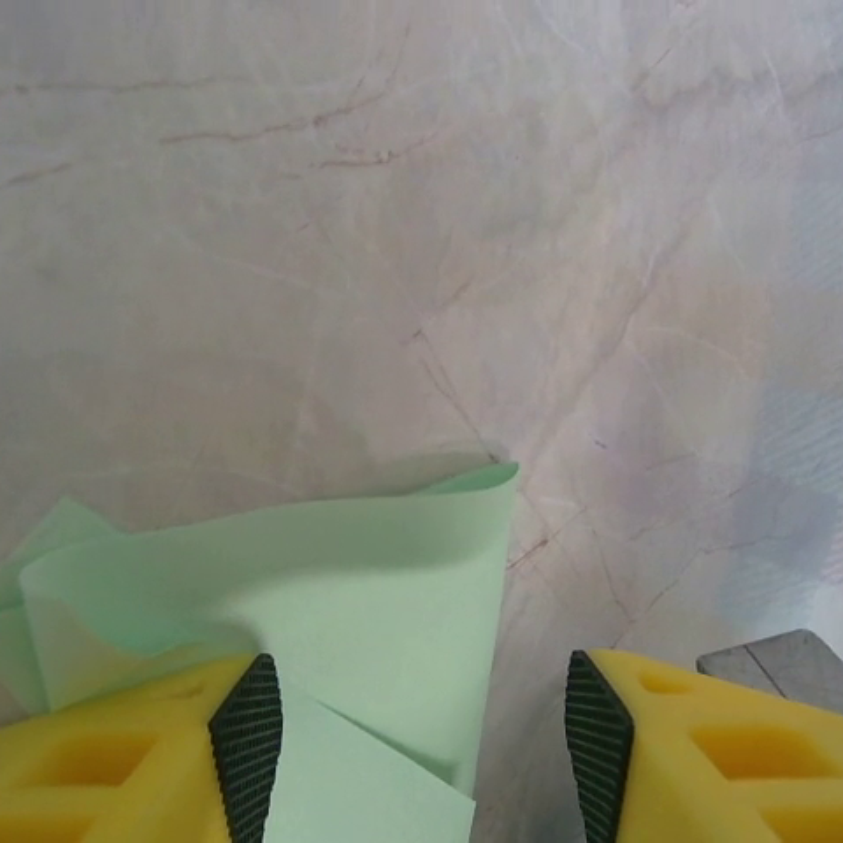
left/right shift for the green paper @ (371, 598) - 7 mm left.
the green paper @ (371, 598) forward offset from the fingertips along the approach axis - 12 mm.
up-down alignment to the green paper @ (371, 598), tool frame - 5 mm up.
